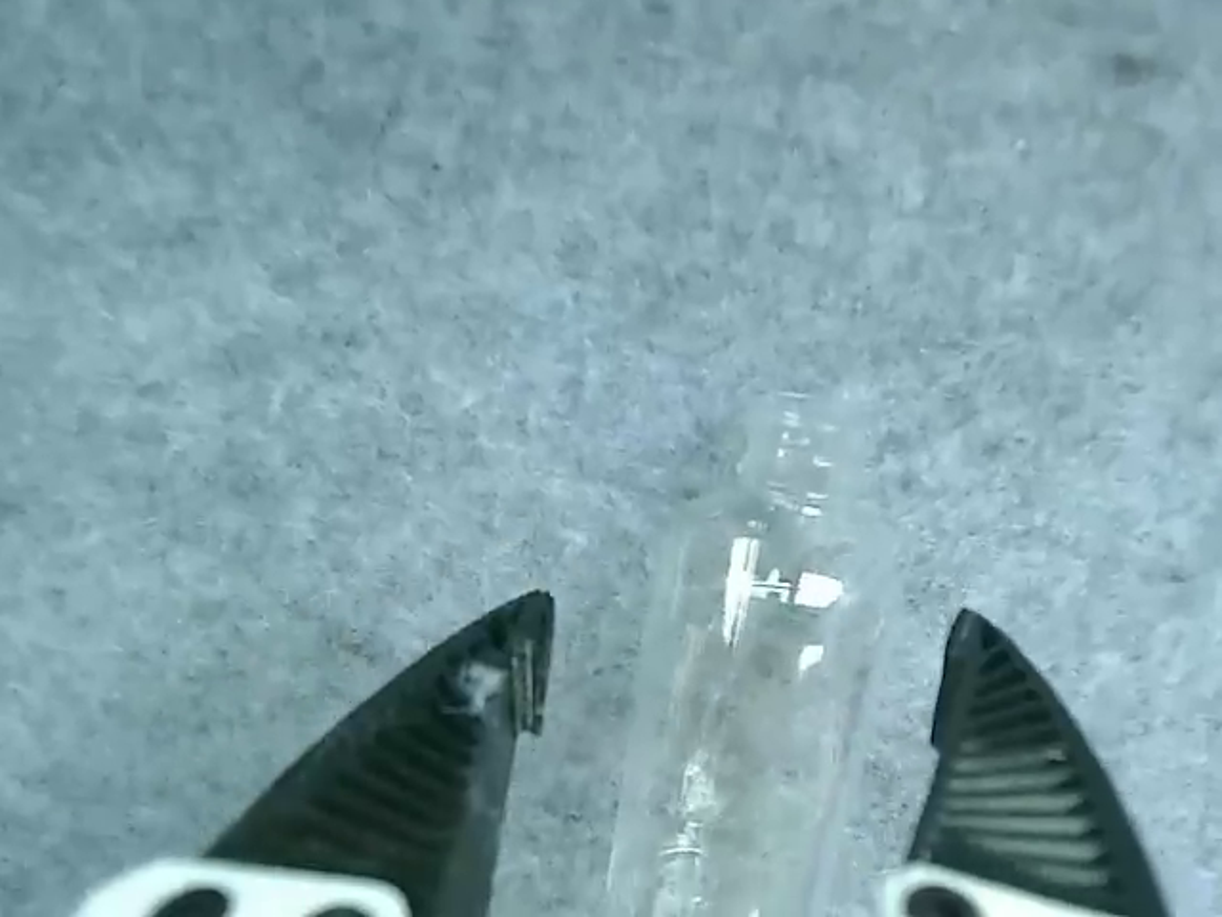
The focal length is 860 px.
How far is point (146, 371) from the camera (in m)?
0.154
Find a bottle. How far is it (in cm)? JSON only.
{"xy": [766, 619], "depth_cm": 17.1}
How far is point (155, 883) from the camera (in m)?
0.070
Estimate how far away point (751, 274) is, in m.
0.149
